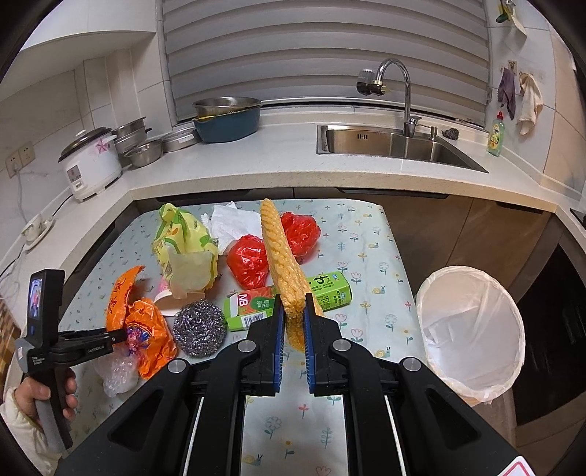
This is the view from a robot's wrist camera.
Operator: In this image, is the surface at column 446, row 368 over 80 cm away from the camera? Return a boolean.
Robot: false
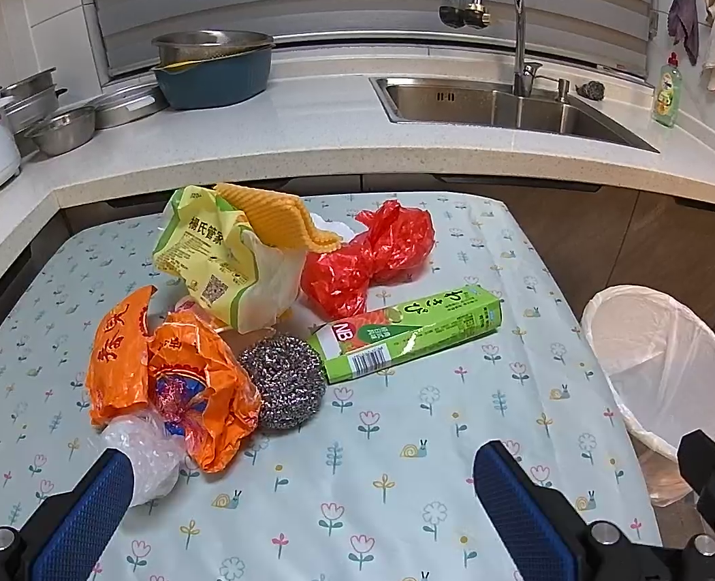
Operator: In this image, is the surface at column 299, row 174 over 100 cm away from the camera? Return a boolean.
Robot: false
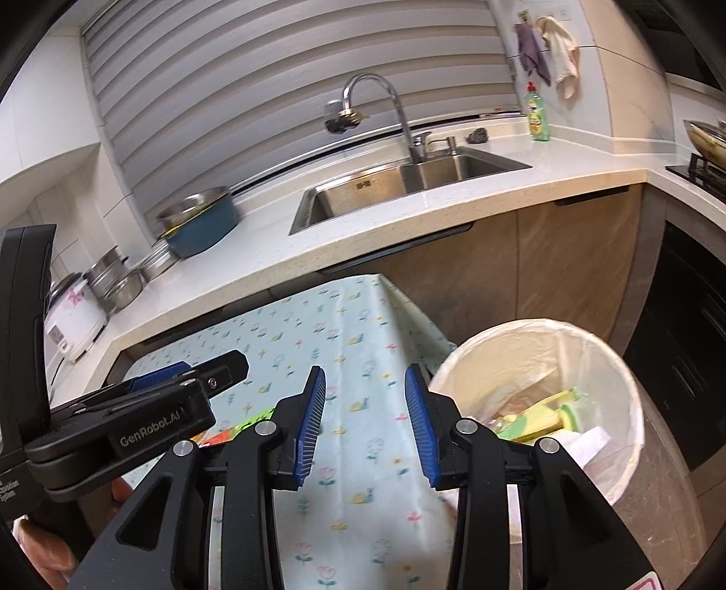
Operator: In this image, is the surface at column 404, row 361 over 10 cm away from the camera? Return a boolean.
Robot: true
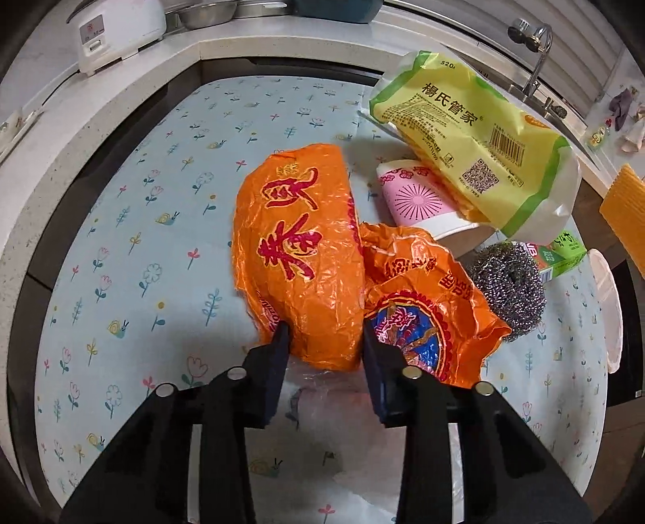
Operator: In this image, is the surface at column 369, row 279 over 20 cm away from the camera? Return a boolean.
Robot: false
